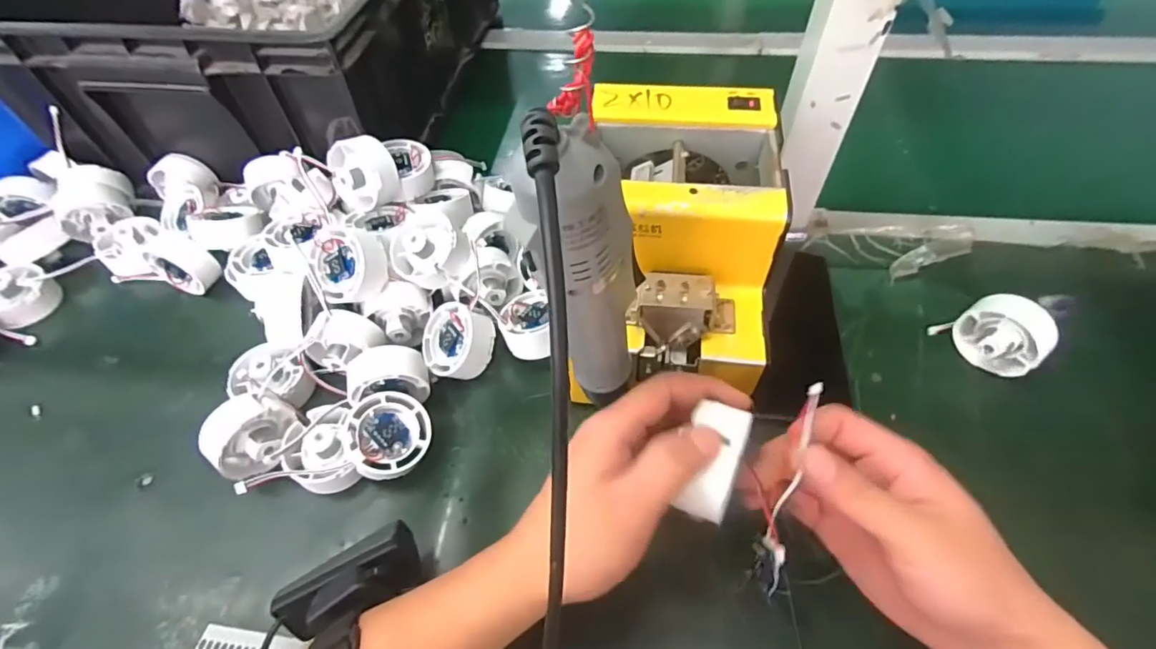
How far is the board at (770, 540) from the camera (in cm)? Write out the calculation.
Endpoints: (812, 384), (766, 596)
Real size ≈ 10.4 cm
Apparent size = sqrt((812 - 766)^2 + (596 - 384)^2) = 217 px
Focal length ≈ 550 px
Depth = focal length * real size / apparent size = 550 * 10.4 / 217 = 26.4 cm
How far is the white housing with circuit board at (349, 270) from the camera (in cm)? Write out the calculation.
Endpoints: (309, 262), (388, 262)
Real size ≈ 5.7 cm
Apparent size = 388 - 309 = 79 px
Depth = focal length * real size / apparent size = 550 * 5.7 / 79 = 39.7 cm
